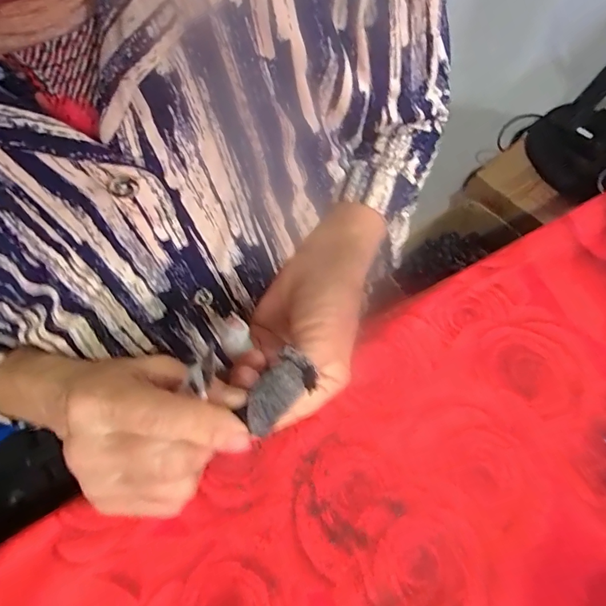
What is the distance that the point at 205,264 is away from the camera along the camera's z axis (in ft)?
0.784

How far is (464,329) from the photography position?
29.4cm

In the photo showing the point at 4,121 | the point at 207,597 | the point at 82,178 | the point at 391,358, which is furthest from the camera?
the point at 391,358

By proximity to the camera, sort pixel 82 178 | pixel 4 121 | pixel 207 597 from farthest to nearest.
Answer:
pixel 207 597 > pixel 82 178 > pixel 4 121

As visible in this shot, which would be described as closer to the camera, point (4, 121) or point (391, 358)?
point (4, 121)

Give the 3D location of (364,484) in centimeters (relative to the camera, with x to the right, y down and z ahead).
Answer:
(3.9, 11.6, 25.1)

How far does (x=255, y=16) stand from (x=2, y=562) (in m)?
0.327

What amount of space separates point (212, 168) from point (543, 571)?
0.293m

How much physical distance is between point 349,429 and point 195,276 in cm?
14.2

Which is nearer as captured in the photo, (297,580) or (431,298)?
(297,580)

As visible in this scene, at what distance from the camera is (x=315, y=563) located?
0.232 m

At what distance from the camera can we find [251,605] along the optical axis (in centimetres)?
22.1

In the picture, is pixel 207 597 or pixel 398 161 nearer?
pixel 207 597

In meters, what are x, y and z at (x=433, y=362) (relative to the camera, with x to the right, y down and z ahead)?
(0.092, 0.041, 0.277)

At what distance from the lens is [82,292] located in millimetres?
214

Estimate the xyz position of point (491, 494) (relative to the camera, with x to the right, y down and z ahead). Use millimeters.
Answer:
(118, 120, 247)

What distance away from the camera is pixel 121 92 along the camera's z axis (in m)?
0.149

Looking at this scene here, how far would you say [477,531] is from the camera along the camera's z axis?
0.779 feet

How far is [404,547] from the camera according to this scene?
236mm

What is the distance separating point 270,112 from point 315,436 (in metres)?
0.200

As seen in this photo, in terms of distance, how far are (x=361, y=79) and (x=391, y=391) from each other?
0.652 ft

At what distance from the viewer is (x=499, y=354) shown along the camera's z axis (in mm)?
286

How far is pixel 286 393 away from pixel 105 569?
155 mm
